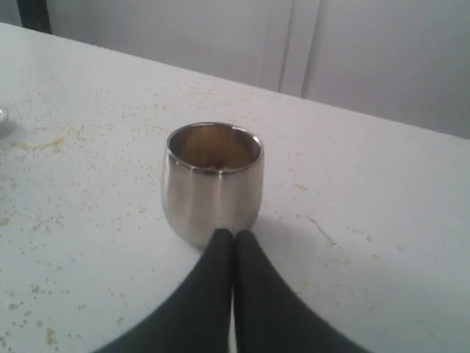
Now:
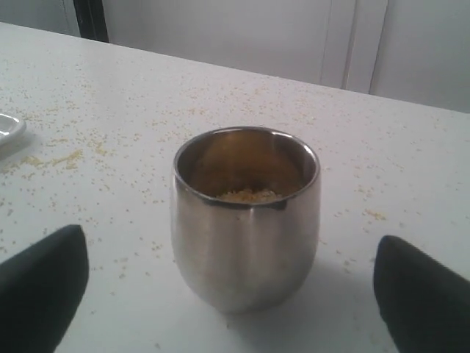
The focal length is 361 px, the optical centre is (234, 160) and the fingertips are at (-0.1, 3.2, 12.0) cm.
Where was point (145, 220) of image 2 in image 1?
[129, 192]
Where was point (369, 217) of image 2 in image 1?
[296, 188]
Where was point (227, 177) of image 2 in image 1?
[201, 157]
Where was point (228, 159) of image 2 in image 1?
[202, 144]
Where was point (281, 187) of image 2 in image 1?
[237, 164]
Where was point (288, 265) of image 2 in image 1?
[242, 212]
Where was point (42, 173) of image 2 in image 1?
[33, 156]
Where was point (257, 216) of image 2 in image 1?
[223, 179]
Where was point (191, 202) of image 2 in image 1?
[181, 170]
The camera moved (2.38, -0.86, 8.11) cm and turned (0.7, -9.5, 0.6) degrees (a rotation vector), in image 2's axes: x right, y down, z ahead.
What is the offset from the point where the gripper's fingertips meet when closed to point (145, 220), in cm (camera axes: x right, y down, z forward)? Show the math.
In image 1: (129, 192)
Lens distortion: small
Corrected for the turn = (129, 192) rotated by (-0.7, 9.5, -0.6) degrees = (192, 196)
Parallax in x = 192 - 145 = 47 px
Pixels from centre = 192 - 234 = -42 px
Depth = (focal length · move right - pixels from centre · move ahead) / parallax = (361 · 2.38 - (-42) · 8.11) / 47 = (859.18 - (-340.62)) / 47 = 1199.8 / 47 = 25.5 cm
Right of the camera = (x - centre x) · depth / focal length = (145 - 234) · 25.5 / 361 = -6.3 cm
Down from the camera = (y - centre y) · depth / focal length = (220 - 160) · 25.5 / 361 = 4.2 cm
From the fingertips = (right, down, depth) - fingertips = (-6.3, 4.2, 25.5) - (-0.1, 3.2, 12.0) = (-6.2, 1.0, 13.5) cm
Between the fingers? no
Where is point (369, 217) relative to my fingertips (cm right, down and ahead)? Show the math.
In image 1: (296, 188)
Lens distortion: small
Corrected for the turn = (296, 188) rotated by (-0.7, 9.5, -0.6) degrees = (360, 193)
Parallax in y = 193 - 217 = -24 px
Pixels from centre = 193 - 160 = 33 px
Depth = (focal length · move down - pixels from centre · move ahead) / parallax = (361 · (-0.86) - 33 · 8.11) / (-24) = (-310.46 - 267.63) / (-24) = -578.09 / (-24) = 24.1 cm
Right of the camera = (x - centre x) · depth / focal length = (369 - 234) · 24.1 / 361 = 9.0 cm
Down from the camera = (y - centre y) · depth / focal length = (217 - 160) · 24.1 / 361 = 3.8 cm
From the fingertips = (right, down, depth) - fingertips = (9.0, 3.8, 24.1) - (-0.1, 3.2, 12.0) = (9.1, 0.6, 12.1) cm
Between the fingers? no
